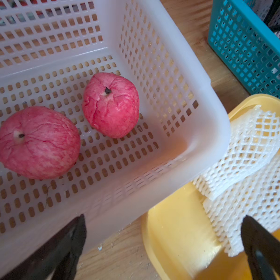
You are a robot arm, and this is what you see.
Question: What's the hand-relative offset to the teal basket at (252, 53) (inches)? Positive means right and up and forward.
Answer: +5.3, +3.3, +7.9

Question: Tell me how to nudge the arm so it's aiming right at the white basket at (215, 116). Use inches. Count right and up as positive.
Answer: +1.9, +1.5

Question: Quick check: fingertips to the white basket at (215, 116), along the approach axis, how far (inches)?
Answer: 2.9

